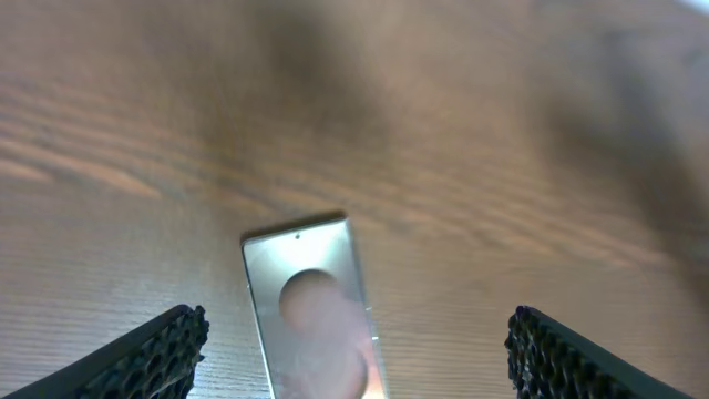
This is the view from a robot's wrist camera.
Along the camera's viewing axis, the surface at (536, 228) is 33.4 centimetres out.
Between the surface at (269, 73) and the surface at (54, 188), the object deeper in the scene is the surface at (269, 73).
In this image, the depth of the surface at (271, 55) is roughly 26.6 centimetres.
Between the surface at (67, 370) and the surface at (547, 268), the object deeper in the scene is the surface at (547, 268).
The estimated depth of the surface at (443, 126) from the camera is 31.1 centimetres.
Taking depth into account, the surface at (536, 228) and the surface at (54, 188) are 37.0 centimetres apart.
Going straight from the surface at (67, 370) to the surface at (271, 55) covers 24.7 centimetres.
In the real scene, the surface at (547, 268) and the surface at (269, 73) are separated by 29.6 centimetres, point to point.
